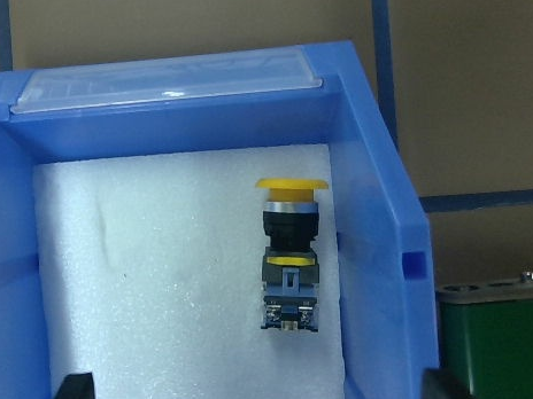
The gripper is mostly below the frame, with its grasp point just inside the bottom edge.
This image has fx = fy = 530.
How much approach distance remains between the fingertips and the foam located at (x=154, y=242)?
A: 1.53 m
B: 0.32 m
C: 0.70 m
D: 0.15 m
D
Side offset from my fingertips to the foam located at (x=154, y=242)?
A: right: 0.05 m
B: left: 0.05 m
B
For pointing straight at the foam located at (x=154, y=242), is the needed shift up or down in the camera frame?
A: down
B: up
B
